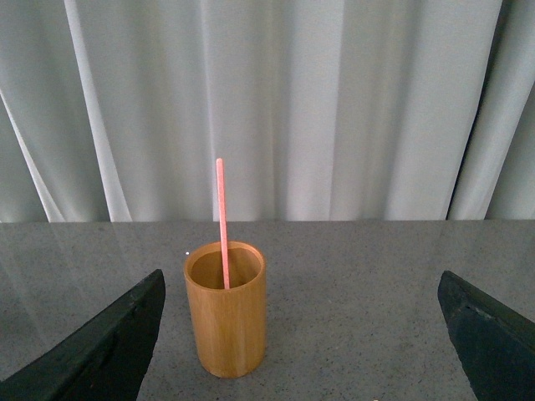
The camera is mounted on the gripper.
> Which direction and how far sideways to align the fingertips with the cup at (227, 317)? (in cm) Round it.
left by 5
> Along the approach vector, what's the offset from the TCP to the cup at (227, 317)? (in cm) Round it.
15
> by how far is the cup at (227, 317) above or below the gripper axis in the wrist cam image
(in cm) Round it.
down by 19
